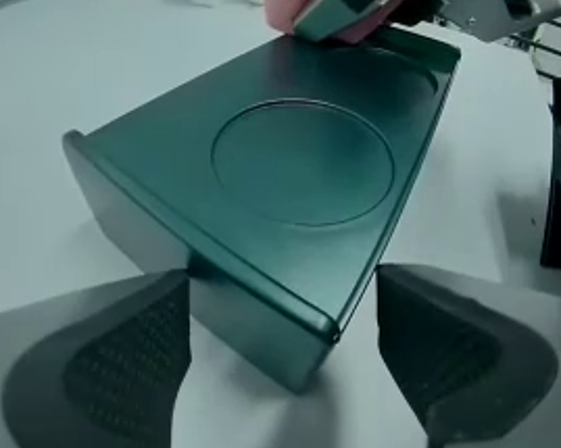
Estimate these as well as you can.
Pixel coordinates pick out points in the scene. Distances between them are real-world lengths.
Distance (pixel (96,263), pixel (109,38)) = 34 centimeters
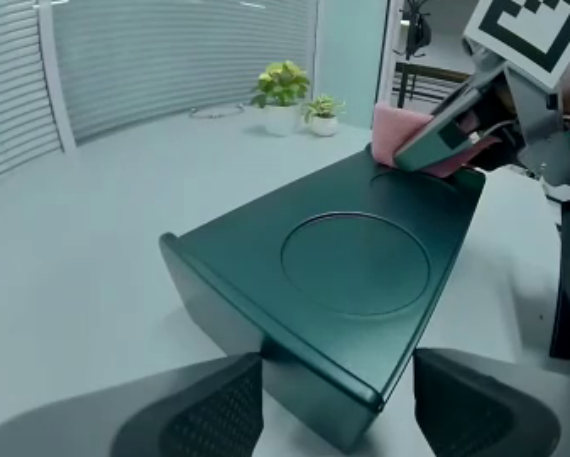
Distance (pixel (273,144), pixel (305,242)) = 39 centimeters
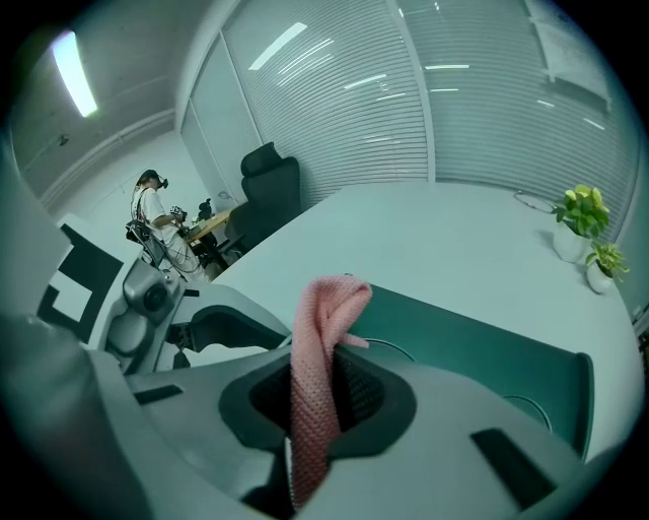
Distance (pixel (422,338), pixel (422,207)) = 41 centimeters
